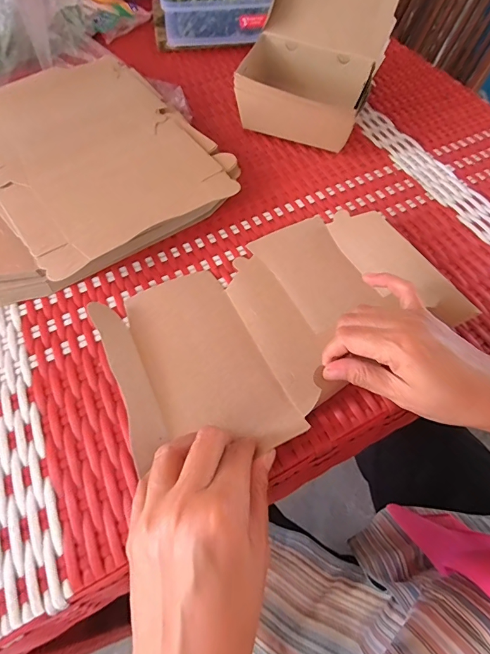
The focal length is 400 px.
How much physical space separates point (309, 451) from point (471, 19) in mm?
1299

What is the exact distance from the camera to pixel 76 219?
1.201ft

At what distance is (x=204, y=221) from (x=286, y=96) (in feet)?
0.531

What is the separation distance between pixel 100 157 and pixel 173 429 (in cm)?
28.9

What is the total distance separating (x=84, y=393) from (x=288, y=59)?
434 mm

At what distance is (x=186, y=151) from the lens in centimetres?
41.5

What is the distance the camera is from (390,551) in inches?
15.40

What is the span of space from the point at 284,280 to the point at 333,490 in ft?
2.512

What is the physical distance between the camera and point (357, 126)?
0.483 m

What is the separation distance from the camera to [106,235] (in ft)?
1.175

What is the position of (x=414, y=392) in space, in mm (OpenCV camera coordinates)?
(111, 42, 258)

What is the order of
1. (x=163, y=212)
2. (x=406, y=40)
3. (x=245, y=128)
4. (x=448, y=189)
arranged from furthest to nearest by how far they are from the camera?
(x=406, y=40)
(x=245, y=128)
(x=448, y=189)
(x=163, y=212)

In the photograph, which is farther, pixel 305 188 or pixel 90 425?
pixel 305 188

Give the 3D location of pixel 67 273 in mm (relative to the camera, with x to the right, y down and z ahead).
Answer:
(-150, -46, 341)

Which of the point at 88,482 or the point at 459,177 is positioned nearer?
the point at 88,482

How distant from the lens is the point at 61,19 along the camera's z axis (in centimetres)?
56.2

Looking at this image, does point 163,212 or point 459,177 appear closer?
point 163,212

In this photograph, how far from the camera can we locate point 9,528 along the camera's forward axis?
0.882ft

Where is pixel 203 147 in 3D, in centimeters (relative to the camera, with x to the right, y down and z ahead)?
(-4.5, -19.7, 42.3)

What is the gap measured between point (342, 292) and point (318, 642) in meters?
0.316

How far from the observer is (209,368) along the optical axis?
323mm

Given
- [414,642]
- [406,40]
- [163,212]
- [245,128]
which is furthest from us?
[406,40]

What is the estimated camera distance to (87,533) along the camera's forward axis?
0.265 meters
